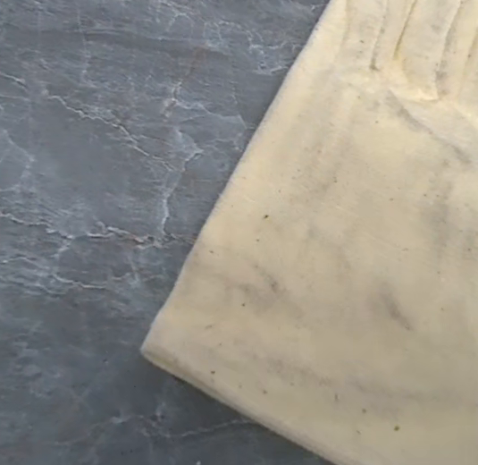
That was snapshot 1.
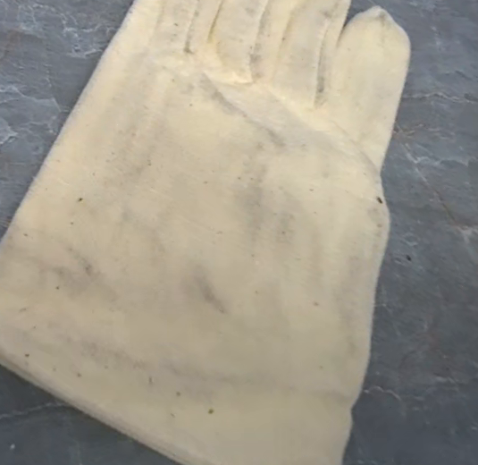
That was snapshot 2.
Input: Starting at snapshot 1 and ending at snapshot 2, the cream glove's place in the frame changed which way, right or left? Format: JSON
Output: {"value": "left"}
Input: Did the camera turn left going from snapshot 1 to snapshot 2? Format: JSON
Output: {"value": "no"}
